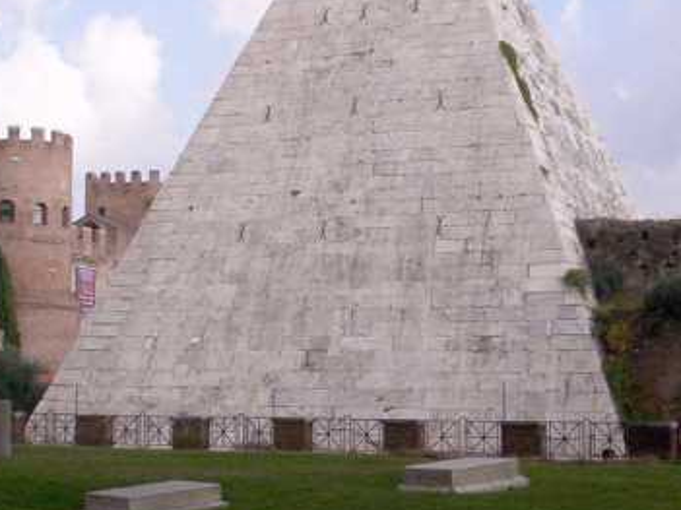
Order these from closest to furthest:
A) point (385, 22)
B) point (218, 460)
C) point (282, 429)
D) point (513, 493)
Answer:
1. point (513, 493)
2. point (218, 460)
3. point (282, 429)
4. point (385, 22)

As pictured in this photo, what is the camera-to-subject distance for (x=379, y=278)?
1816 centimetres

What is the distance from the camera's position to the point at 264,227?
1900 centimetres

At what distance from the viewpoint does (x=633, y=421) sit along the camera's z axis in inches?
665

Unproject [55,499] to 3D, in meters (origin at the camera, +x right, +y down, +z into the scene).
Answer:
(-1.68, 1.45, 8.50)

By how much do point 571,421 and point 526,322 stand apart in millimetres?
1477

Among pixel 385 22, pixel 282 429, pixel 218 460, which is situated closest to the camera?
pixel 218 460

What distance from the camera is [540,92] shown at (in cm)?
2040

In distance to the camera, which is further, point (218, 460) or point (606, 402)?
point (606, 402)

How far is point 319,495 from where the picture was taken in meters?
8.96

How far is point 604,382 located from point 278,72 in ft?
21.3

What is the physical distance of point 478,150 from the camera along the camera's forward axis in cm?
1852

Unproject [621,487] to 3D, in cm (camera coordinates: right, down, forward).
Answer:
(186, 154, 983)

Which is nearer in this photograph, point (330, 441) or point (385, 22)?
point (330, 441)

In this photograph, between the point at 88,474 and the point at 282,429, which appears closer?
the point at 88,474

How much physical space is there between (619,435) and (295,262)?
470 centimetres

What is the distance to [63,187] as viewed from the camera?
47.4 meters

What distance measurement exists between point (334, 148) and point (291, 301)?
2.27 metres

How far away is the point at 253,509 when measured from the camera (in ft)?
26.9

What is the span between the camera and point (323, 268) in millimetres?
18456

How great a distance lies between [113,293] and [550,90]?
23.1 ft

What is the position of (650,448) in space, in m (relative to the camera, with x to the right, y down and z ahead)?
(3.34, 2.09, 16.06)

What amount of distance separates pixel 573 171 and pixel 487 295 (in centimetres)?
344
